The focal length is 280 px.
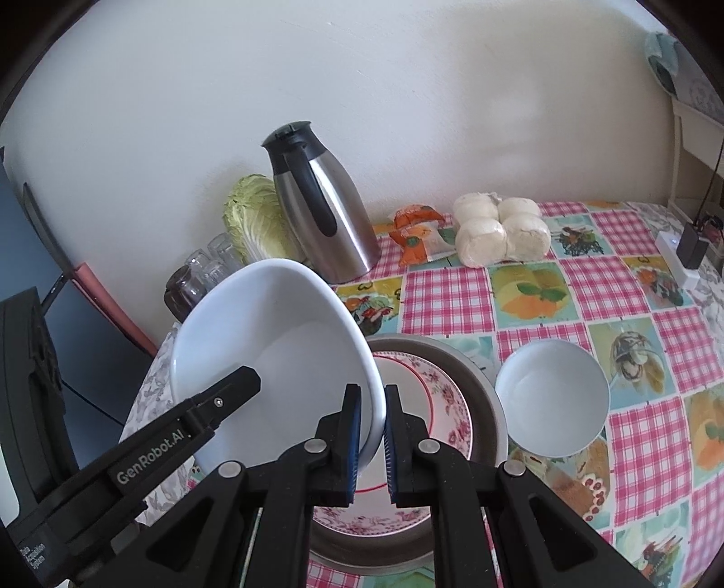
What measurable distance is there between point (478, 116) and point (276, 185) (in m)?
0.38

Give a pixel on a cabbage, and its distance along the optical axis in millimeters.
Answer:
(254, 217), 427 millimeters

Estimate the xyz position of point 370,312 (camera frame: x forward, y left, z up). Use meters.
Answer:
(0.405, -0.005, 0.009)

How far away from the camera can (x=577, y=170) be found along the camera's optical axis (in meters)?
0.40

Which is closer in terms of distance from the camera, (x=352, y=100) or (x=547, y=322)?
(x=547, y=322)

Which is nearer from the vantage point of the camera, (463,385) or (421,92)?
(463,385)

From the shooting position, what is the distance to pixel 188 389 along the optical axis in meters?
0.13

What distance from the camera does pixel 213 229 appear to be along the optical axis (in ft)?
2.18

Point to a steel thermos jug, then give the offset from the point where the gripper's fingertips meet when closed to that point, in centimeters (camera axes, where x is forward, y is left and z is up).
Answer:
(326,217), offset (21.2, 5.4, 16.8)

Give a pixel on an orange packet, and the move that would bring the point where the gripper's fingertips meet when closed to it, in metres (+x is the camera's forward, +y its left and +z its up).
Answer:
[414, 230], offset (0.300, -0.075, 0.179)

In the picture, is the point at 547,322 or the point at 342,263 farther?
the point at 342,263

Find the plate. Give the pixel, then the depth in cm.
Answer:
(443, 398), 24.3 cm

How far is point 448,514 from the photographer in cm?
5.0

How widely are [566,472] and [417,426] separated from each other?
0.22 meters

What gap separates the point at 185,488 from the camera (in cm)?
29.8

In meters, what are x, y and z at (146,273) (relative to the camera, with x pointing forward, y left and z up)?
(0.841, 0.877, 0.181)

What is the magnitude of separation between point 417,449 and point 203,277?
1.930ft

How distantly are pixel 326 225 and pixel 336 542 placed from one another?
14.03 inches

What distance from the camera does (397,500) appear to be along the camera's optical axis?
0.06m

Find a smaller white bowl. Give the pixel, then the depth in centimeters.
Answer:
(551, 398), 21.6 centimeters

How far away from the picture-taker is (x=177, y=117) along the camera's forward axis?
1.342 feet

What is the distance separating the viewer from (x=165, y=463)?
62 mm
